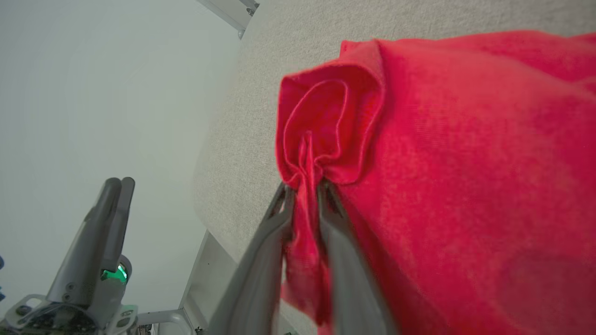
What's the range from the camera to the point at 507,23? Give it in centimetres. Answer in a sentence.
From the viewpoint of this photo, the point at 507,23 is 13.2 centimeters away.
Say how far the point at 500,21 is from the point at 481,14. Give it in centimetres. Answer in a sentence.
A straight line from the point at 500,21 to the point at 481,14 would be 1.8 centimeters long.
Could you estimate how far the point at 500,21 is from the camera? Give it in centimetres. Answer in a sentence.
The camera is separated from the point at 500,21 by 13.6 centimeters.
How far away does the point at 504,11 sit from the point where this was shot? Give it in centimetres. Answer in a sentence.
From where the picture was taken, the point at 504,11 is about 13.5 centimeters away.
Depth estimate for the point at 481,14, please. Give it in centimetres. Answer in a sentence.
The point at 481,14 appears at a camera distance of 14.8 centimeters.
